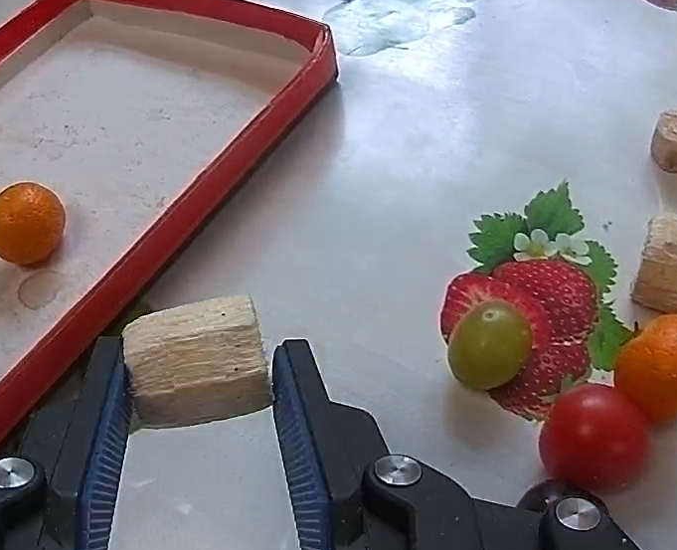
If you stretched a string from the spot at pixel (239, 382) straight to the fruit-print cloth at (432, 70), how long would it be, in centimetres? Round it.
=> 22
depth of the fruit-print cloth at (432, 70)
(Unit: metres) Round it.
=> 0.28
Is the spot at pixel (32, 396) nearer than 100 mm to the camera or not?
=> No
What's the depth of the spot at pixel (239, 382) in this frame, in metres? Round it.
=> 0.11
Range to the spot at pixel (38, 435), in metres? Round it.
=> 0.09
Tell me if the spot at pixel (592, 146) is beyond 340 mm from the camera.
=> No
